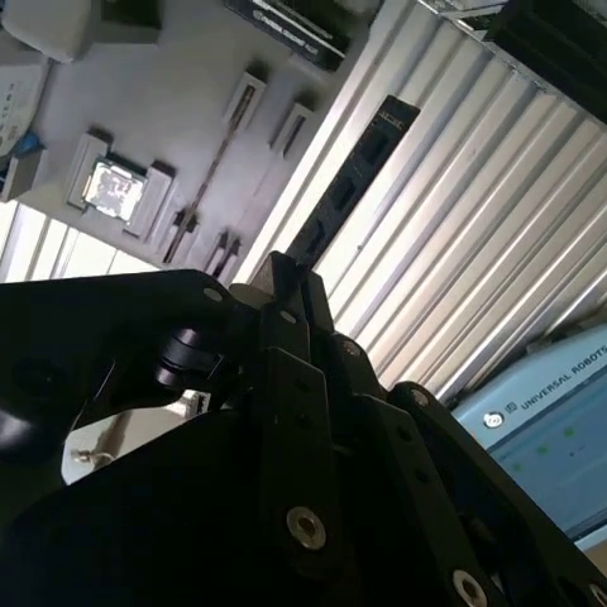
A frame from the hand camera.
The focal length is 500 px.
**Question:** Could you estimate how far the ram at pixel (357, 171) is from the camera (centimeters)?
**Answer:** 13.9 cm.

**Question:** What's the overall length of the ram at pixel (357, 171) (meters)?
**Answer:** 0.053 m.

